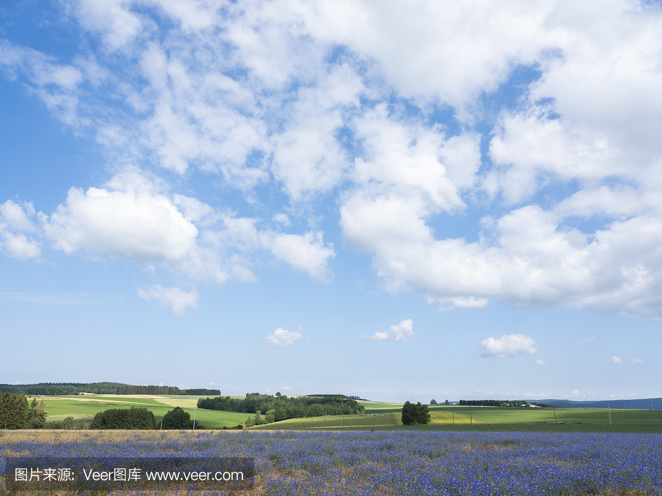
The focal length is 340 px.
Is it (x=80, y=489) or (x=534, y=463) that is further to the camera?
(x=534, y=463)

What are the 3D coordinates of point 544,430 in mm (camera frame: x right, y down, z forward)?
(22395, 19150, 35281)

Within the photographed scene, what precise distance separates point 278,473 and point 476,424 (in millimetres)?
55455

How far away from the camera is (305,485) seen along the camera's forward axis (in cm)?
977

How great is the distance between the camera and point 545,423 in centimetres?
5072

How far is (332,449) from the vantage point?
15.5 metres

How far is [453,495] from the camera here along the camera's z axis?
29.0 feet

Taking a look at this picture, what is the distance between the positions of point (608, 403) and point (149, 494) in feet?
234

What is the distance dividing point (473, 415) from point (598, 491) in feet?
255

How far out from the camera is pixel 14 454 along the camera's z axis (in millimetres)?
12641

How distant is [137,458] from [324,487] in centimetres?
715

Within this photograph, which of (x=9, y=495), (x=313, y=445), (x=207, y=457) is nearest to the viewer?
(x=9, y=495)

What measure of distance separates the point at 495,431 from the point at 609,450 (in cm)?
1764

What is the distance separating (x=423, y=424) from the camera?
6000 centimetres

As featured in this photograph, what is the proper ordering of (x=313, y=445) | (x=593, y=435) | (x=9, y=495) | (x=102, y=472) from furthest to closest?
1. (x=593, y=435)
2. (x=313, y=445)
3. (x=102, y=472)
4. (x=9, y=495)

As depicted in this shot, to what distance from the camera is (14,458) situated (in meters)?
11.4

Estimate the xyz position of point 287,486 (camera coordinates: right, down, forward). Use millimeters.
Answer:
(-1238, 6752, 9484)

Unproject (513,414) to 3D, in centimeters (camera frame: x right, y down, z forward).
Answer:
(4110, 3751, 7550)

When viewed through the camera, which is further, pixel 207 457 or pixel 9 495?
pixel 207 457

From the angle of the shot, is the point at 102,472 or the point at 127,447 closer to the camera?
the point at 102,472

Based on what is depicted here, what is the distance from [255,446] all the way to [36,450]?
28.5ft

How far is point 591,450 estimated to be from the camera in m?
15.4

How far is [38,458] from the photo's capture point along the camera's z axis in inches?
458
